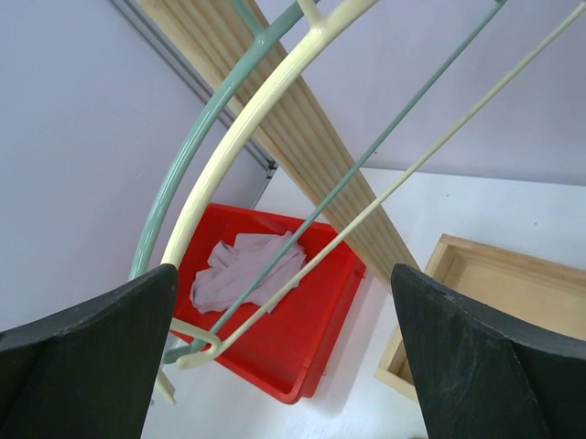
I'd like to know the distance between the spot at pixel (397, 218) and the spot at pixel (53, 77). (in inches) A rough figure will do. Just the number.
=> 26
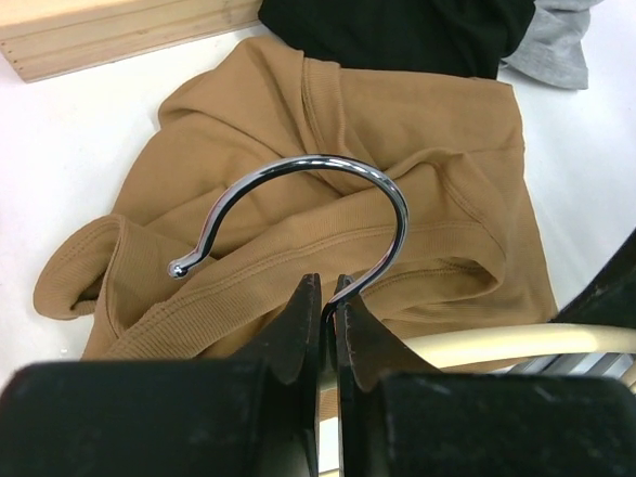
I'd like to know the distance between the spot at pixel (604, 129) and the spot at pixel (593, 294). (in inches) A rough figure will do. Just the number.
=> 10
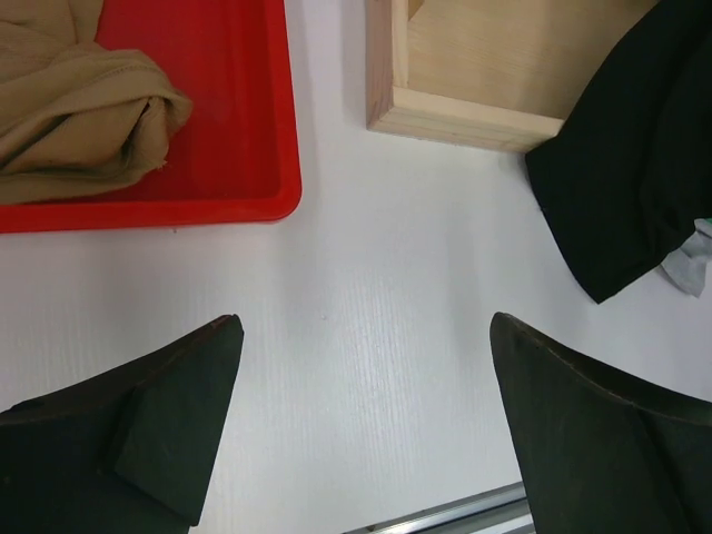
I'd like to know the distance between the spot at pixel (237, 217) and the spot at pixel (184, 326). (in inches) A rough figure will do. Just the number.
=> 4
